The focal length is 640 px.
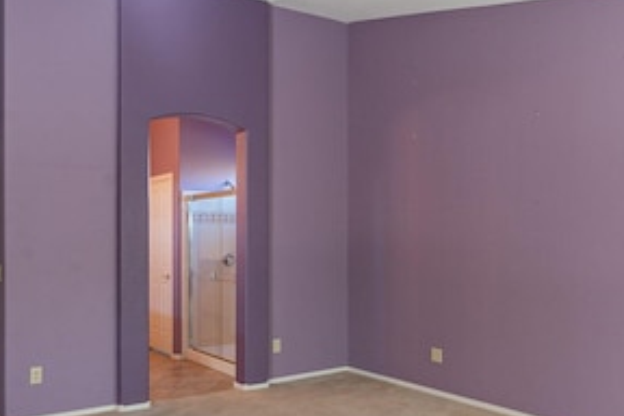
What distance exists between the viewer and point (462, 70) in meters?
5.03

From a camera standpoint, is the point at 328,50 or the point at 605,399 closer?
the point at 605,399

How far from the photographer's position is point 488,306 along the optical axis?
4795mm

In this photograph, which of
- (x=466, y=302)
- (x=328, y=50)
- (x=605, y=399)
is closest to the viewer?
(x=605, y=399)

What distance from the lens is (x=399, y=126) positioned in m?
5.51

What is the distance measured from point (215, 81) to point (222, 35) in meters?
0.37

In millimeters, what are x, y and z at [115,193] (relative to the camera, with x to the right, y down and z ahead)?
(-1435, -93, 4707)

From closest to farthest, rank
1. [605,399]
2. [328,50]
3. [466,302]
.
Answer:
[605,399], [466,302], [328,50]

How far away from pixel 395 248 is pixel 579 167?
1713 mm

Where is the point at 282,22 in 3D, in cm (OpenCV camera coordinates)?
(-25, -158, 559)

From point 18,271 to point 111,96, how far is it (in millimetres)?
1409

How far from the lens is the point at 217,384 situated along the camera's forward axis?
5428mm

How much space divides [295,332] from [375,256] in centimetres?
98

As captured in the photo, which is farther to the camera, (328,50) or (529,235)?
(328,50)

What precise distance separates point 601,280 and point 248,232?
107 inches

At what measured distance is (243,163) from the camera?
17.8 feet

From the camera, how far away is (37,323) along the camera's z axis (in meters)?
4.35

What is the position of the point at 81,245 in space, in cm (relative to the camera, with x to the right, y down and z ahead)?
(-165, 28, 456)

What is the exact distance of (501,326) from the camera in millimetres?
4701

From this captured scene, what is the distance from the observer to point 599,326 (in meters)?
4.17

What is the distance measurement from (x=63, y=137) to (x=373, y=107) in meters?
2.62

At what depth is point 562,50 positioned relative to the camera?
4.44m

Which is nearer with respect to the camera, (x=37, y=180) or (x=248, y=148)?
(x=37, y=180)
